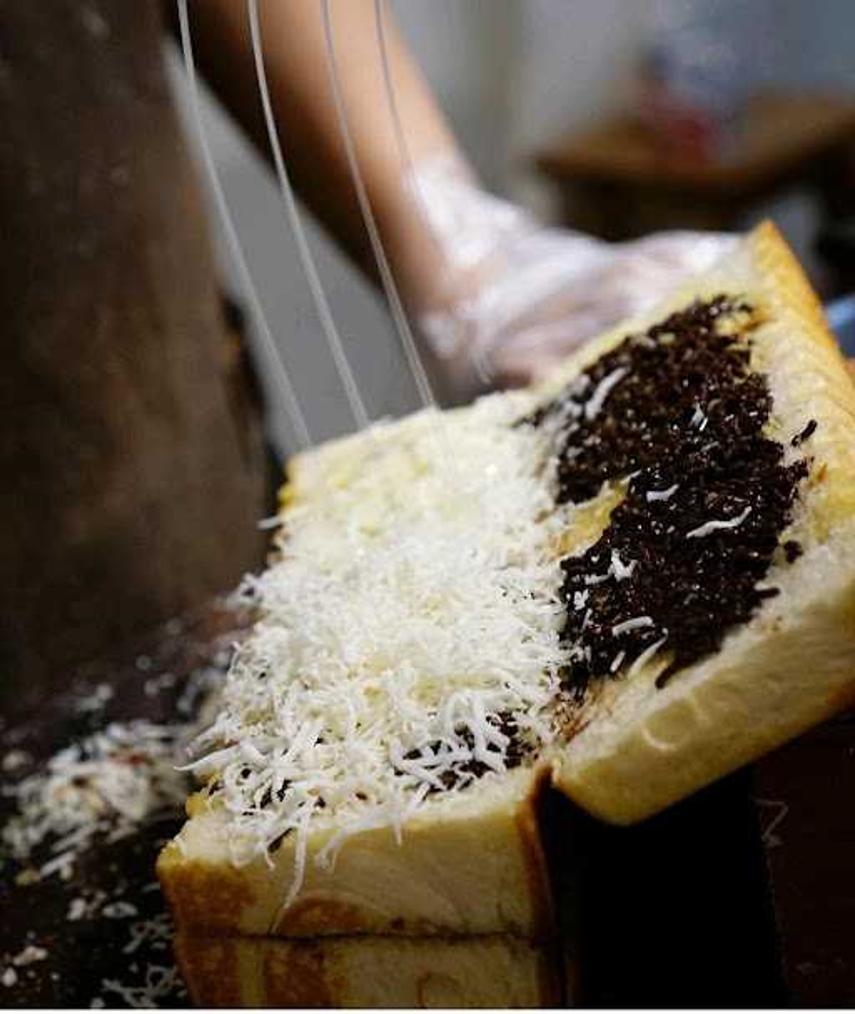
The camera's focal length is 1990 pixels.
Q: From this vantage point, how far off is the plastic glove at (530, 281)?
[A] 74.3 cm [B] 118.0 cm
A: [A]
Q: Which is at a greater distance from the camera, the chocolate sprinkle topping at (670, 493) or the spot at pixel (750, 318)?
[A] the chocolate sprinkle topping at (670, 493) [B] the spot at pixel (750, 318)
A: [B]
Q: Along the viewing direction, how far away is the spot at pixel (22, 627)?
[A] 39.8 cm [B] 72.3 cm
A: [B]
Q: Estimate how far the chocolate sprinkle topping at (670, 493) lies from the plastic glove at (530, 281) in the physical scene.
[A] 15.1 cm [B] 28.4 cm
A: [B]
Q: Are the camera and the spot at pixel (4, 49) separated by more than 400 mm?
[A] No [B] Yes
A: [B]
